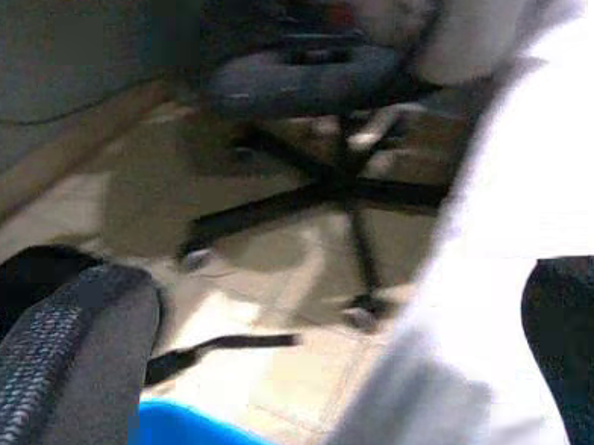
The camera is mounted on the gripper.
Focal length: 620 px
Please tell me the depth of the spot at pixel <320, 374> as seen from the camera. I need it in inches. 37.2 in.
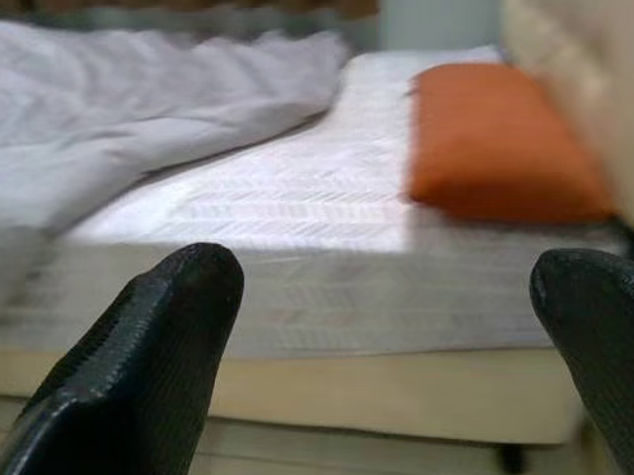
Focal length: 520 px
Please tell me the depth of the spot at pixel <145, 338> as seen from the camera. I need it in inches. 2.7 in.
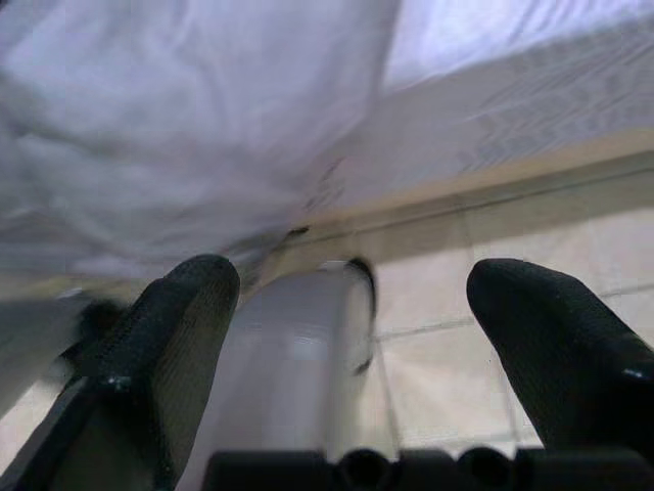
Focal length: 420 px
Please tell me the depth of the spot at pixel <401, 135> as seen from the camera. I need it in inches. 13.9 in.
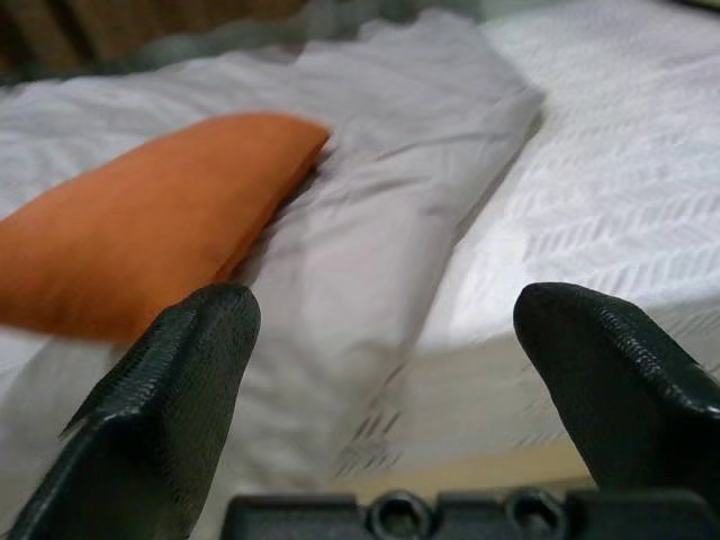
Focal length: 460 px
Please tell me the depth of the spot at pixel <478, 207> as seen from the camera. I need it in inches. 21.4 in.
